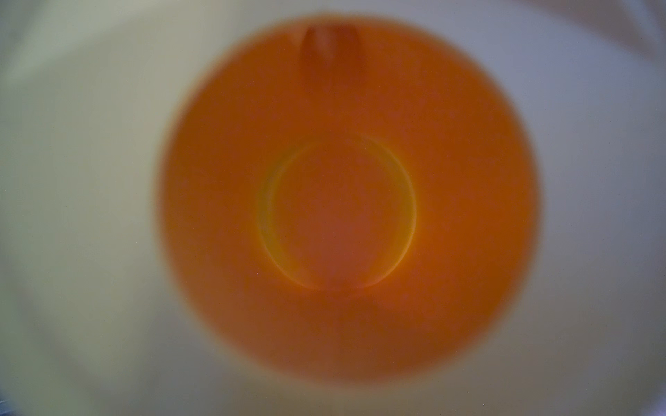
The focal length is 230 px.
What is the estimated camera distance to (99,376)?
0.177 feet
